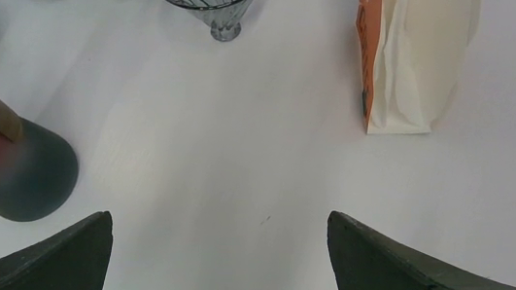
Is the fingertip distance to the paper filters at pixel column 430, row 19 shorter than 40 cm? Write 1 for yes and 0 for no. 1
